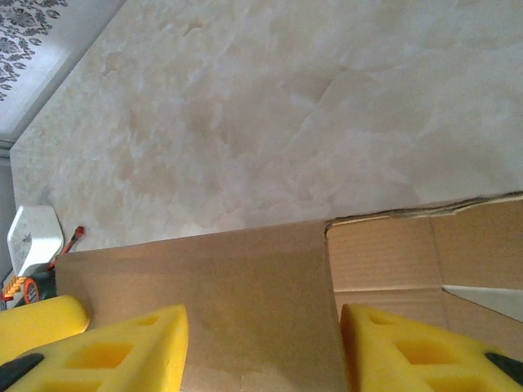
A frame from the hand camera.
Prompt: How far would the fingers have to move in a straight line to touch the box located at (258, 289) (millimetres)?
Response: 15

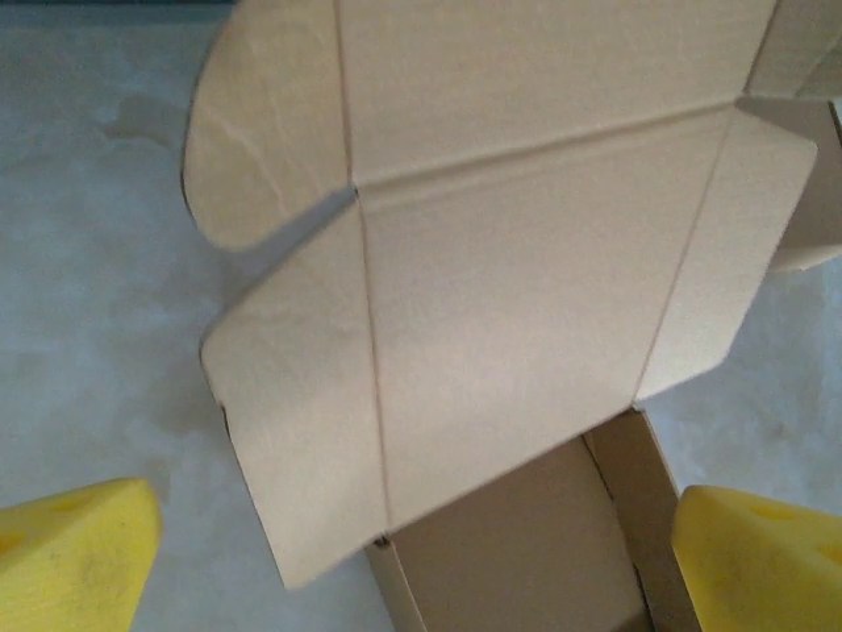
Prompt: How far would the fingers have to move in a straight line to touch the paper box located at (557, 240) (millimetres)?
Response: 106

